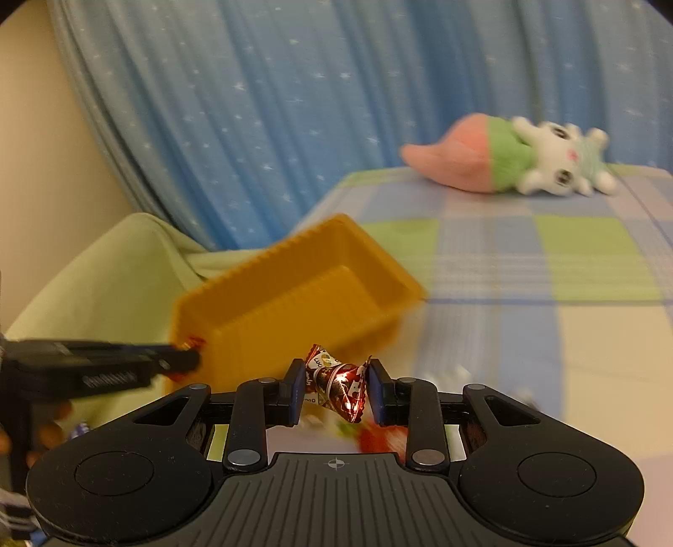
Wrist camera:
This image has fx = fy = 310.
measured depth of the surface at (x=241, y=474): 5.3 cm
depth of the surface at (x=435, y=155): 48.1 cm
the surface at (x=148, y=198) z distance from camera: 111.2 cm
depth to the surface at (x=245, y=179): 101.6 cm
extra camera distance the surface at (x=527, y=156) compared to the surface at (x=470, y=370): 12.5 cm
the surface at (x=162, y=256) range from camera: 109.7 cm
direct distance the surface at (x=241, y=474)–the surface at (x=470, y=370): 25.5 cm
